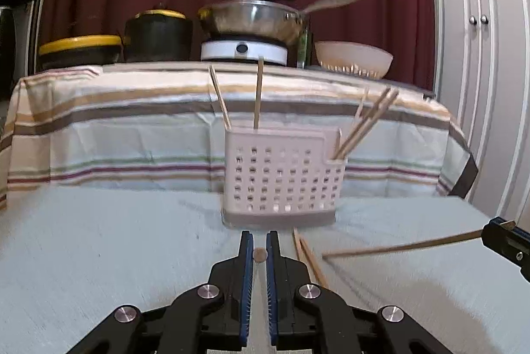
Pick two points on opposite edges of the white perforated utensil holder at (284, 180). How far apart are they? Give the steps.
Physical size ≈ 18.0 cm
Edges: (225, 173), (343, 177)
Apparent size = sqrt((343 - 225)^2 + (177 - 173)^2) = 118 px
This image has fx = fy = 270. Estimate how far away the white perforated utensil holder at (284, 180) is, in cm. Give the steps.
Distance from the camera = focal length * physical size / apparent size = 270 * 18.0 / 118 = 41.2 cm
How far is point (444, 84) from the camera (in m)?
0.951
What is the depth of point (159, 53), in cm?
65.5
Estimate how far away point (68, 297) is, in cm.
20.6
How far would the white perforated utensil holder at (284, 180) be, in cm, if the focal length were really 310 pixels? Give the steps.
Distance from the camera = focal length * physical size / apparent size = 310 * 18.0 / 118 = 47.3 cm
